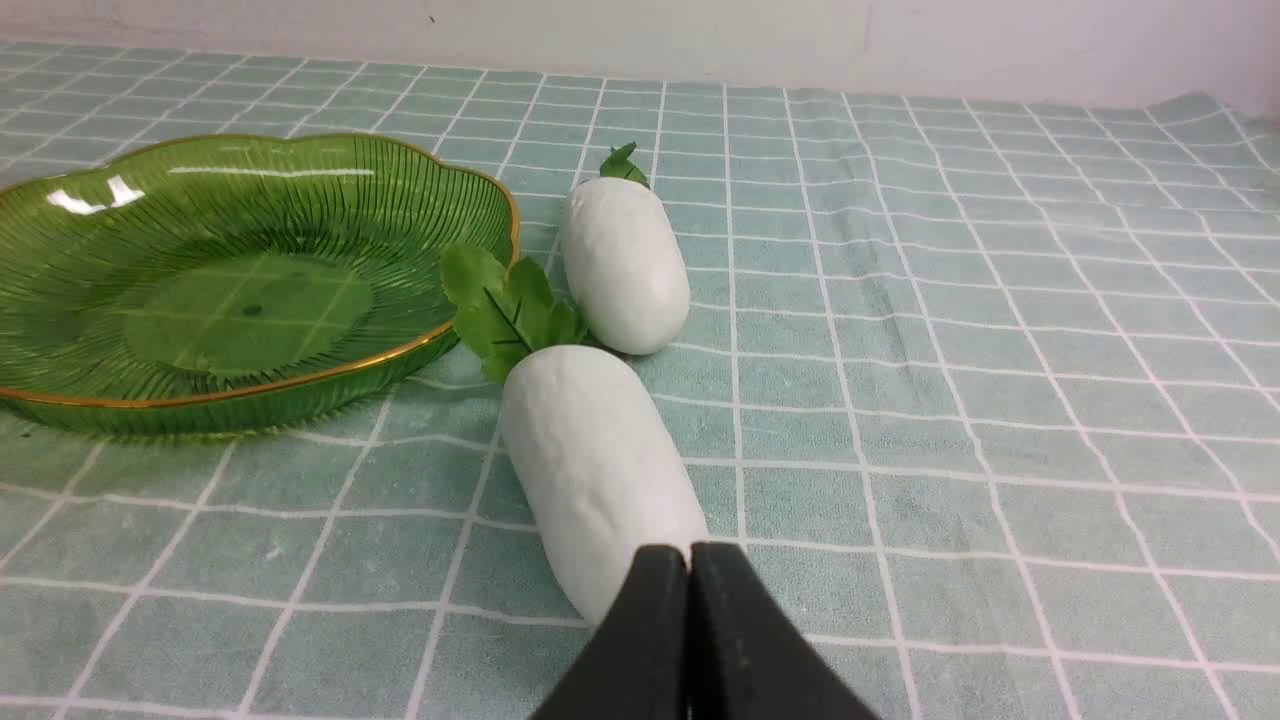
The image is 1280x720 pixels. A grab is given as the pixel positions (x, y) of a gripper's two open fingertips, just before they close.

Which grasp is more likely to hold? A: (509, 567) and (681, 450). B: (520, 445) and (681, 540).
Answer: A

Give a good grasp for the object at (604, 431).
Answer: [[489, 511], [695, 470]]

